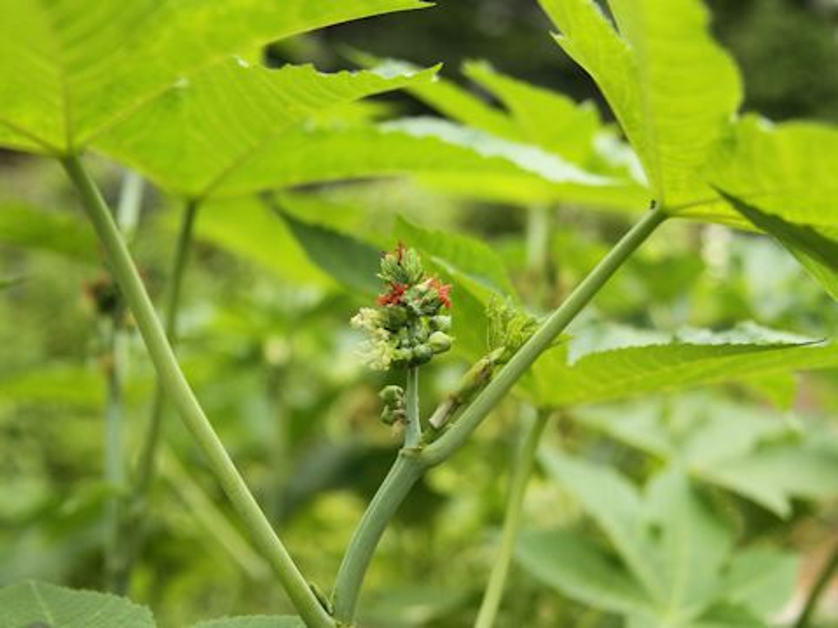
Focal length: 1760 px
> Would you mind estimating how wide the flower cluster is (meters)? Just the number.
0.042
